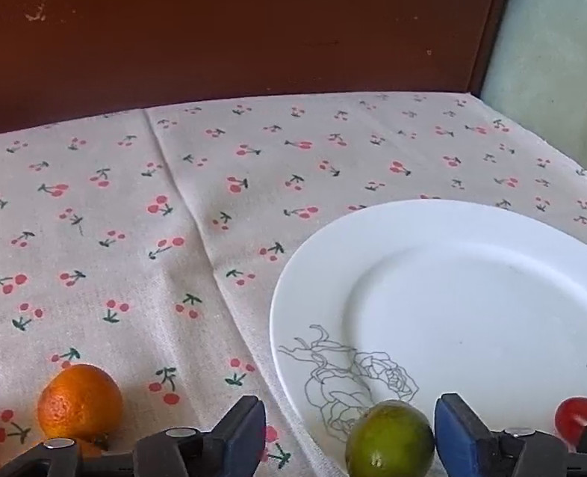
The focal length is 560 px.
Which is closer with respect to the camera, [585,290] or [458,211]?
[585,290]

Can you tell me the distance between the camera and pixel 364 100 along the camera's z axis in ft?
1.398

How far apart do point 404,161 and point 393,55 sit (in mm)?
127

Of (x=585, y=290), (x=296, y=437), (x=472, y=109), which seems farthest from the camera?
(x=472, y=109)

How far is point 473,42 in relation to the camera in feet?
1.492

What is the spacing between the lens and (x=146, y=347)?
218 mm

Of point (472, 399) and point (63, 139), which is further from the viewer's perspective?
point (63, 139)

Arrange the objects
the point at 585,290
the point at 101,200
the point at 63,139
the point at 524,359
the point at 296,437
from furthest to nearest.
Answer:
the point at 63,139 → the point at 101,200 → the point at 585,290 → the point at 524,359 → the point at 296,437

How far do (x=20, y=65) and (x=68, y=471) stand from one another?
1.142 ft

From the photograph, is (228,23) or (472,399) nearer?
(472,399)

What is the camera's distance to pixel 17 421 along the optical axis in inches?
7.13

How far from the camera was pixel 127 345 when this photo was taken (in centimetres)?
21.7

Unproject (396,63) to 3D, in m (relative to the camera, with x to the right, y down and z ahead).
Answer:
(0.083, -0.147, 0.444)

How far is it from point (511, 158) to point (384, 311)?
0.211 metres

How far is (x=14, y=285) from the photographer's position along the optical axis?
0.235 m

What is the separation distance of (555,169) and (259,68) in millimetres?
235

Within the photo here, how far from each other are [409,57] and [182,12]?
19.3cm

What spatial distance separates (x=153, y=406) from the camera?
0.644ft

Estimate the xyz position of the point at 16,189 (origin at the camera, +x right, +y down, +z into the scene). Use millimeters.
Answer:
(-159, -30, 292)

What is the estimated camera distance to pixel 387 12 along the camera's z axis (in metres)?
0.412

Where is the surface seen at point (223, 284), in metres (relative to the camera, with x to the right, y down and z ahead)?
(-0.031, 0.020, 0.249)

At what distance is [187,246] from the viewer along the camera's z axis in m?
0.258

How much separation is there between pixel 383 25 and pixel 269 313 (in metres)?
0.282
